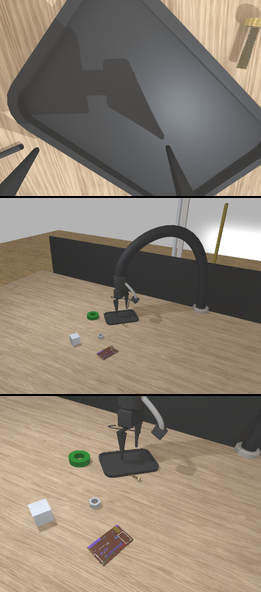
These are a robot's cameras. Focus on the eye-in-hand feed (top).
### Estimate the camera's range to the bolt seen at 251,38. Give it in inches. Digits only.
4.0

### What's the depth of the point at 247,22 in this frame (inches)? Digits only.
3.8

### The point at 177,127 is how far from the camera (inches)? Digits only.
5.2

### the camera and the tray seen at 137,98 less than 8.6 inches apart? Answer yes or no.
Yes.

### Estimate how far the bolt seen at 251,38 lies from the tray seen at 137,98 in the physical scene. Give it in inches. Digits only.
3.0

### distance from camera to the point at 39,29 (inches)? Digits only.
4.1

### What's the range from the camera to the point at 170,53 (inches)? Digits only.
4.3

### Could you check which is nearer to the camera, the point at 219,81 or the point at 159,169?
point at 219,81

